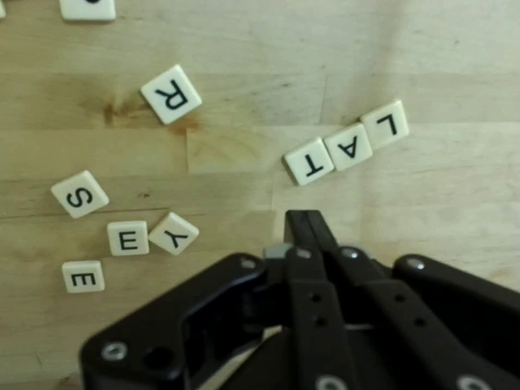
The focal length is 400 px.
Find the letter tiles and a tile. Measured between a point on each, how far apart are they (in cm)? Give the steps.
Letter tiles: at (174, 233), depth ≈ 19.8 cm
Tile: at (348, 147), depth ≈ 18.6 cm
Offset in the image plane ≈ 9.3 cm
Depth offset = 19.8 - 18.6 = 1.2 cm
Straight-line distance = sqrt(offset in the image plane^2 + depth offset^2) = sqrt(9.3^2 + 1.2^2) = 9.4 cm
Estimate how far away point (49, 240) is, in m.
0.195
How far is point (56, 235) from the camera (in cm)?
19.4
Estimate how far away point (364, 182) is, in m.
0.201
